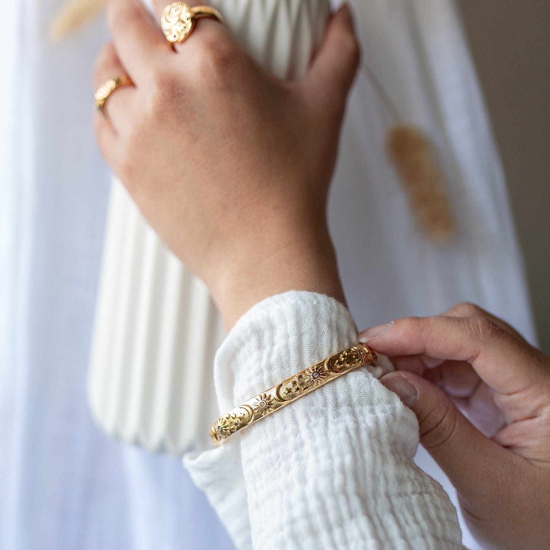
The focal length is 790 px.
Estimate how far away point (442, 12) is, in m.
0.429
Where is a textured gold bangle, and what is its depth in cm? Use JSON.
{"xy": [291, 390], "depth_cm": 27.3}
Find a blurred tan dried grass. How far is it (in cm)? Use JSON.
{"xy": [421, 180], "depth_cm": 40.6}
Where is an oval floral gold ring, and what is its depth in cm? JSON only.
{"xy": [109, 90], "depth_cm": 32.7}
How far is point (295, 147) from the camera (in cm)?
32.0
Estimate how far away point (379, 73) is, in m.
0.435
